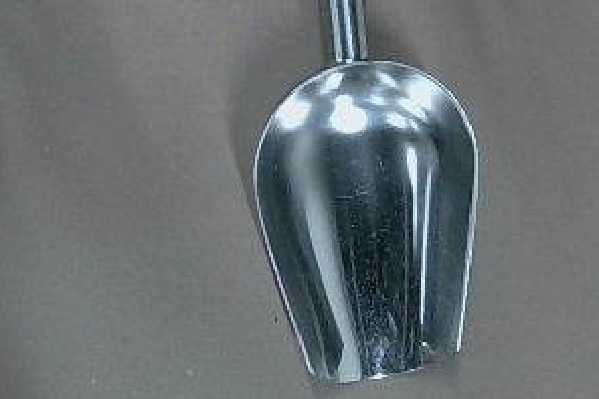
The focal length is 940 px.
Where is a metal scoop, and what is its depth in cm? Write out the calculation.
Pixel: (367, 156)
Edges: (280, 106), (460, 106)
Size in pixels = 460 − 280 = 180 px
Physical size ≈ 7.6 cm
Distance = focal length × physical size ÷ size in pixels = 940 × 7.6 ÷ 180 = 39.7 cm
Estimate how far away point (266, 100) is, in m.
0.431
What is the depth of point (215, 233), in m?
0.427
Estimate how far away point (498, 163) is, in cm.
44.2
